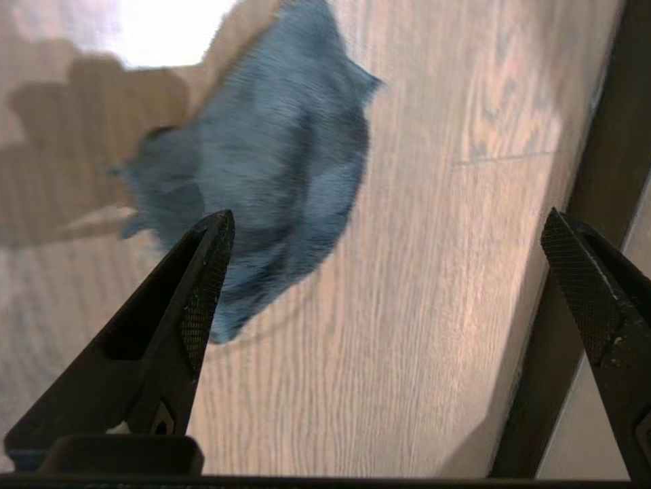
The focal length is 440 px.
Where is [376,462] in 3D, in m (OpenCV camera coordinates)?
(0.051, 0.223, 0.444)

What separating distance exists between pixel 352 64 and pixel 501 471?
19.95 inches

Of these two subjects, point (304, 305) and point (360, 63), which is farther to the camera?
point (304, 305)

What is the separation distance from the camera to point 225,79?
0.752 ft

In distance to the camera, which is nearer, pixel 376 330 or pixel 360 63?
pixel 360 63

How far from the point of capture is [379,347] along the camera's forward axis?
1.210ft

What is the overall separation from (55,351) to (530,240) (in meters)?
0.37

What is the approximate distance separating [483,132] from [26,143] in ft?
0.90

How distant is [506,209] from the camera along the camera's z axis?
35.5 cm

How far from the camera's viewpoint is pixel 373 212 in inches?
11.97

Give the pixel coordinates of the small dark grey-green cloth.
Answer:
(274, 170)

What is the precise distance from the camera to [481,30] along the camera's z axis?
0.27 meters

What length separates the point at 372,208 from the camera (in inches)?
11.87

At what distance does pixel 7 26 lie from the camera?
7.40 inches

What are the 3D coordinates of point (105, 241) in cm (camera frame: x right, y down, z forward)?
(-11.8, -0.2, 24.1)

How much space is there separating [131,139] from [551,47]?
11.20 inches

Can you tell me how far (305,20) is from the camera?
220mm

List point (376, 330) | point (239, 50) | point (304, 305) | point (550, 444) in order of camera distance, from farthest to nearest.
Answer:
1. point (550, 444)
2. point (376, 330)
3. point (304, 305)
4. point (239, 50)
